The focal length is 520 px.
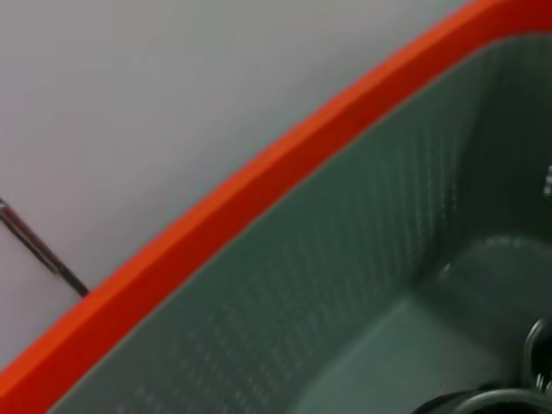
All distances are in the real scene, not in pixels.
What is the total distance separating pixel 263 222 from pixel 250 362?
90 millimetres

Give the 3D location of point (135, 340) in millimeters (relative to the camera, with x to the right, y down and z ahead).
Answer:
(-54, 52, 213)

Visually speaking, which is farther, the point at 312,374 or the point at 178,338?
the point at 312,374

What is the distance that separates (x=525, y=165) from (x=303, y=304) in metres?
0.161

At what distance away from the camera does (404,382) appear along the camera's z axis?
344mm

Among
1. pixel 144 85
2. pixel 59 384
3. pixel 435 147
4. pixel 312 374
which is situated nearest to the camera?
pixel 59 384

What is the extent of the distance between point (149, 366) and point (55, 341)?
48 millimetres

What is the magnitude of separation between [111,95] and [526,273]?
11.76 inches

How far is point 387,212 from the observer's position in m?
0.295

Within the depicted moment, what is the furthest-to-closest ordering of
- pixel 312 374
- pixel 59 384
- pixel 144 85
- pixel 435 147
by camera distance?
pixel 312 374 → pixel 435 147 → pixel 144 85 → pixel 59 384

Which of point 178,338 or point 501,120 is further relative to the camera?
point 501,120

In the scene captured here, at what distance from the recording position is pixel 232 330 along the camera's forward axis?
0.255 metres

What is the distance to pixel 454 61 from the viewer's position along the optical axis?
26.5cm

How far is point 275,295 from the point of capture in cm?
26.5

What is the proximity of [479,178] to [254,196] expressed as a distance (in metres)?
0.182

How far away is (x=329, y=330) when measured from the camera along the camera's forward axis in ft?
1.059

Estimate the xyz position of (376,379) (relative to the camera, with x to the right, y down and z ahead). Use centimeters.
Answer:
(6.9, 11.1, 34.7)

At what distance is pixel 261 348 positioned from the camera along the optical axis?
0.282 m

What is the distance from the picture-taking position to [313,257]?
27.1 cm

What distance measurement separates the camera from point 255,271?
244mm

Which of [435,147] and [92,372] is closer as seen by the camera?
[92,372]

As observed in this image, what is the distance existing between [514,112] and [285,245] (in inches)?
6.21

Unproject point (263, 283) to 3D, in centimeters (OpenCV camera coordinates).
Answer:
(-0.3, 3.5, 25.3)
